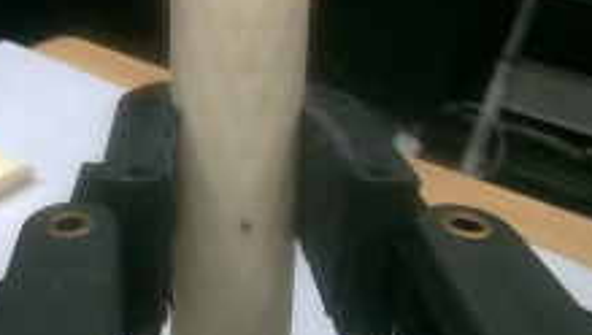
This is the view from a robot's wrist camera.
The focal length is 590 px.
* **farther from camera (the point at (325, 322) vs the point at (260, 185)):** point at (325, 322)
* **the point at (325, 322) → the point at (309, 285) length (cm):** 3.1
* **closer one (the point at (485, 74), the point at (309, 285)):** point at (309, 285)
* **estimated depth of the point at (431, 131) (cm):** 185.6
